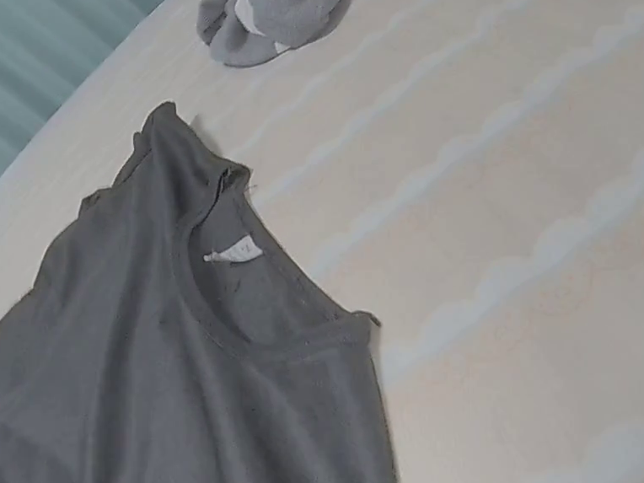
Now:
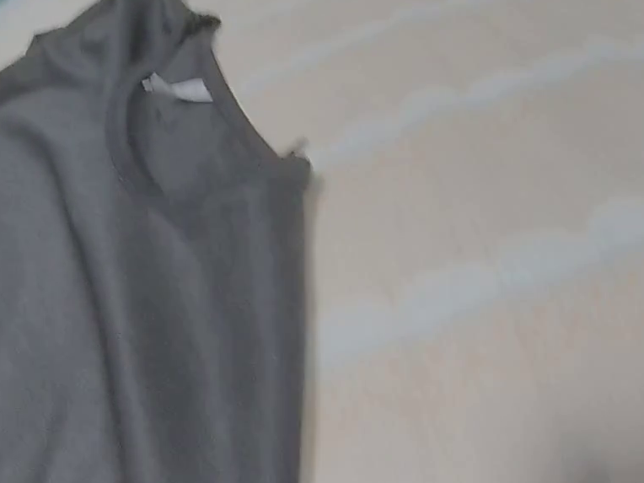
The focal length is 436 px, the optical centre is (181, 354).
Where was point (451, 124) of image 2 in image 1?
[511, 280]
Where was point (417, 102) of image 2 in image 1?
[474, 256]
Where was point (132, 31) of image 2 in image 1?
[173, 185]
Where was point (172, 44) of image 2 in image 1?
[212, 195]
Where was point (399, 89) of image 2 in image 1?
[454, 241]
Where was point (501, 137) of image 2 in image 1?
[560, 288]
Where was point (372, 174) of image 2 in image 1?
[449, 351]
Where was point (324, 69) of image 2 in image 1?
[376, 223]
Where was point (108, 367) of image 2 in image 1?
out of view
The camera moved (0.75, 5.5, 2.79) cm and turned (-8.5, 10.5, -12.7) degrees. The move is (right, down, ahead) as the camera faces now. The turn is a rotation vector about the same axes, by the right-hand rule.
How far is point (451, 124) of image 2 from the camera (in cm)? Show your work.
Same point in image 1: (511, 280)
Lens distortion: too large to triangulate
Depth by eye ≈ 12.4 cm
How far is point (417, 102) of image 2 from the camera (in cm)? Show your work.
Same point in image 1: (474, 256)
Lens distortion: too large to triangulate
Depth by eye ≈ 13.6 cm
